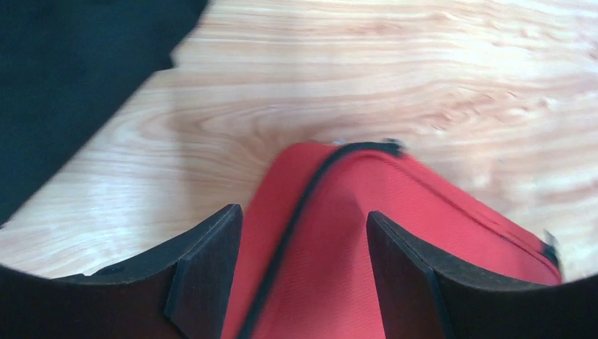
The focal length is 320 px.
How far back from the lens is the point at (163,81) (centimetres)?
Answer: About 21.3 centimetres
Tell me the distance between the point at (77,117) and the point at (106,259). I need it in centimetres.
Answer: About 9.6 centimetres
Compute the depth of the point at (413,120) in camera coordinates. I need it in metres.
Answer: About 0.288 metres
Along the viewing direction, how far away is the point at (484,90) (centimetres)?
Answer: About 31.3 centimetres
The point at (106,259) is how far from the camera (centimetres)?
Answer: About 21.4 centimetres
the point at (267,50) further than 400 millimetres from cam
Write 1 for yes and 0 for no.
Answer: 0
